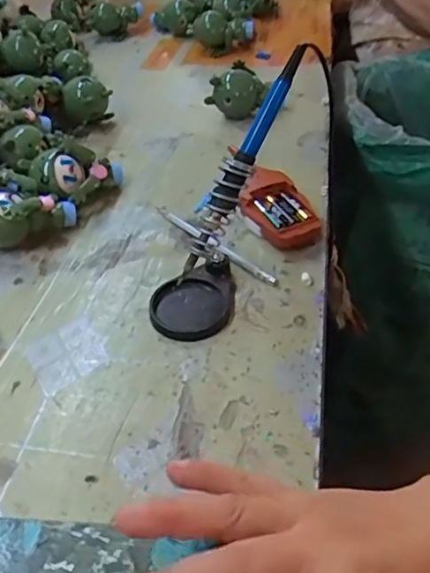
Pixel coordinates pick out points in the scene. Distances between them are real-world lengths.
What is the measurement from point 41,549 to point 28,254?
341 millimetres

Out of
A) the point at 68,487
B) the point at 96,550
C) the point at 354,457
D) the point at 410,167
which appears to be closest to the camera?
the point at 96,550

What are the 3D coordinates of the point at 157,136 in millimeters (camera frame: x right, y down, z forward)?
(-72, -190, 712)

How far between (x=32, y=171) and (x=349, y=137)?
0.433 m

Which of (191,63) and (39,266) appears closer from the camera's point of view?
(39,266)

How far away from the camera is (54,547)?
0.263 metres

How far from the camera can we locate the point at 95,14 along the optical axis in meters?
0.965

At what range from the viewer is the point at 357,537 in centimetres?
23.5

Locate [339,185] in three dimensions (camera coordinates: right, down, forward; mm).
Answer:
(178, -144, 808)

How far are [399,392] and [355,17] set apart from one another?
74.0 cm

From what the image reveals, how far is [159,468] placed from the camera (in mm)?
392

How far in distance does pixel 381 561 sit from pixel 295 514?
37mm

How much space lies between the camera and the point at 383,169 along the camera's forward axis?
78.5 cm

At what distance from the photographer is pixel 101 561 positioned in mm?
258

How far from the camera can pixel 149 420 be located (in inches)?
16.40

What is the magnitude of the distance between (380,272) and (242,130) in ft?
1.041

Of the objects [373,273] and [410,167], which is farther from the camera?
[373,273]

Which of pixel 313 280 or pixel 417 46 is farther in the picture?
pixel 417 46

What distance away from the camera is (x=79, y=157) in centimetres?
58.2

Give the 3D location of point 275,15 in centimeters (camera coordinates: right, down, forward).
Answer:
(11.7, -52.9, 108.3)

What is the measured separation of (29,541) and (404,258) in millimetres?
719

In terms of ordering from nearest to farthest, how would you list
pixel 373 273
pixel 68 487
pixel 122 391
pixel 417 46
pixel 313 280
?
pixel 68 487 → pixel 122 391 → pixel 313 280 → pixel 373 273 → pixel 417 46

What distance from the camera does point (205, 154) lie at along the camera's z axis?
676mm
